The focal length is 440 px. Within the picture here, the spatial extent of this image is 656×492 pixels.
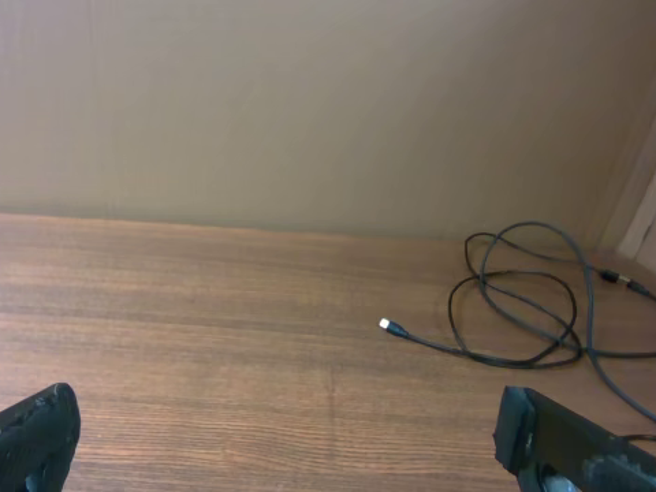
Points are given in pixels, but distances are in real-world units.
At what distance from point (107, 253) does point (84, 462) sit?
0.298 metres

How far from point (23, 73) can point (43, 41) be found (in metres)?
0.048

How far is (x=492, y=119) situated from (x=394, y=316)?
0.321 m

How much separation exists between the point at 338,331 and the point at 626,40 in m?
0.524

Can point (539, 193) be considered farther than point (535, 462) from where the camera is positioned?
Yes

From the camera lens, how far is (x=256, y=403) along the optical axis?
1.105 ft

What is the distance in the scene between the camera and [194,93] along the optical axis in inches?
21.93

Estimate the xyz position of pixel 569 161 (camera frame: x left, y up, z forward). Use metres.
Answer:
(-0.340, 0.119, 0.651)

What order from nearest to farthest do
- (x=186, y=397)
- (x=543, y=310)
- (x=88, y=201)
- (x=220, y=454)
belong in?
(x=220, y=454)
(x=186, y=397)
(x=543, y=310)
(x=88, y=201)

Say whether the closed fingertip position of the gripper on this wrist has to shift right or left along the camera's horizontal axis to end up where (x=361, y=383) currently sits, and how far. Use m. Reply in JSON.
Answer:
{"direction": "right", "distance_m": 0.035}

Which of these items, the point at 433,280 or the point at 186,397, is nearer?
the point at 186,397

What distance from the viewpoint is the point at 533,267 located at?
613 mm

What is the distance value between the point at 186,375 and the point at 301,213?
337 millimetres

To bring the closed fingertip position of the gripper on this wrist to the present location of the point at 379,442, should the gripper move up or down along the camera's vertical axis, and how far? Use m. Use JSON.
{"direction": "down", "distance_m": 0.106}

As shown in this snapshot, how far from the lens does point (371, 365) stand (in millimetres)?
393

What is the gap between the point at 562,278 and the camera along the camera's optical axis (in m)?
0.597

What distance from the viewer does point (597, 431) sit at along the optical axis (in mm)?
76

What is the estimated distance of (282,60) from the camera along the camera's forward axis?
1.810 ft

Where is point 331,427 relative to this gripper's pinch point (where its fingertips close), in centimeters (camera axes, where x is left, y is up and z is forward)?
(-0.9, -9.8, 23.2)

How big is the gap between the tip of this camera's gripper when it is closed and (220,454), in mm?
234

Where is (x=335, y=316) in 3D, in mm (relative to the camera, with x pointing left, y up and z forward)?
(-7, -72, 457)

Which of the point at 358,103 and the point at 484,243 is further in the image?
the point at 484,243

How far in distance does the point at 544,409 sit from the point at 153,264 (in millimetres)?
486

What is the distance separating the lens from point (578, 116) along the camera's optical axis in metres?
0.622

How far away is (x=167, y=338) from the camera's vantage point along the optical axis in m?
0.393

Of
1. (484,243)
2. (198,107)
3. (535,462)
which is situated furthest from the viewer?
(484,243)

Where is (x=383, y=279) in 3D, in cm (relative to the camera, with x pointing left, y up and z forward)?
(-6.5, -4.0, 53.8)
